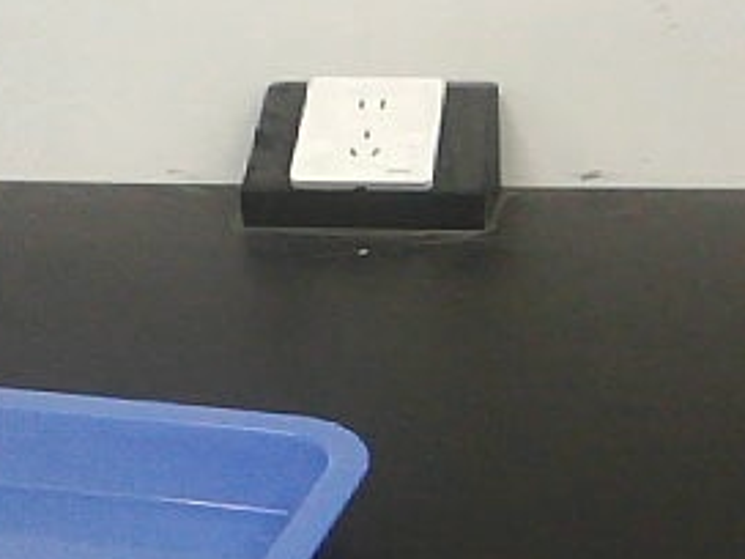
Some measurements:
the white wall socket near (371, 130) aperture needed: 85mm
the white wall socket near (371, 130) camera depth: 817mm
